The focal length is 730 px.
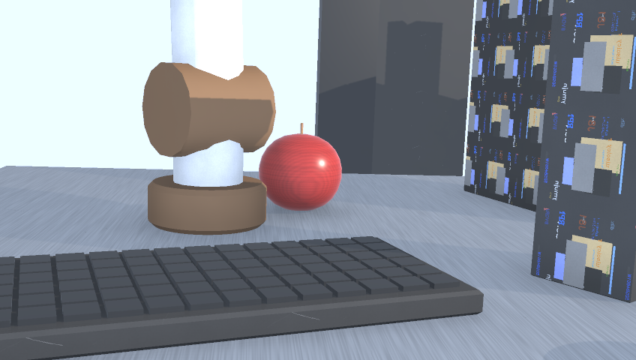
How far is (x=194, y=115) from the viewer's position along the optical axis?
53.8cm

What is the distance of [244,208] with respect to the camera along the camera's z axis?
1.856ft

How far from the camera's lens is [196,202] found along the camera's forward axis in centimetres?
55.2

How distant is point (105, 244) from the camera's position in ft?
1.708

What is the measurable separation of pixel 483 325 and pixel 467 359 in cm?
5.1

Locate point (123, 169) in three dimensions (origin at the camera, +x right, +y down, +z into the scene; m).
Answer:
(-0.236, -0.012, 0.880)

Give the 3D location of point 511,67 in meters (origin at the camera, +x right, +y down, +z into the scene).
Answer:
(0.195, -0.114, 0.731)

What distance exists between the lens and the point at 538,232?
472 millimetres

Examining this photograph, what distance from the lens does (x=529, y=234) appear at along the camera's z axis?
1.980 feet

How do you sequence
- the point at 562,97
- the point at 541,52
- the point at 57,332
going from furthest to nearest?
the point at 541,52, the point at 562,97, the point at 57,332

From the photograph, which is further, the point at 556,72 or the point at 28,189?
the point at 28,189

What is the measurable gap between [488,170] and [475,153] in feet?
0.097

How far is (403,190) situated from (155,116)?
0.324 meters

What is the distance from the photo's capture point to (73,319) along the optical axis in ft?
1.067

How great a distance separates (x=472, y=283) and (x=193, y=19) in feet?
0.938

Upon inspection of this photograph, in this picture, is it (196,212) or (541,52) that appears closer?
(196,212)

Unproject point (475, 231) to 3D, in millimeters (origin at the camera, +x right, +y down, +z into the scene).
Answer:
(132, 43, 607)

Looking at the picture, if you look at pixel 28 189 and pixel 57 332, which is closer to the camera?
pixel 57 332

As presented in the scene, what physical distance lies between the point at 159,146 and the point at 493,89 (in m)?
0.367

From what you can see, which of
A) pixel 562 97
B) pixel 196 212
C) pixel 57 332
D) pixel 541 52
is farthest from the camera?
pixel 541 52

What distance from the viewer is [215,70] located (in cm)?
56.0

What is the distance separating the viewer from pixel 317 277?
39.9 centimetres

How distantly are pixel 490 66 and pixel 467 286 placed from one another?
417mm
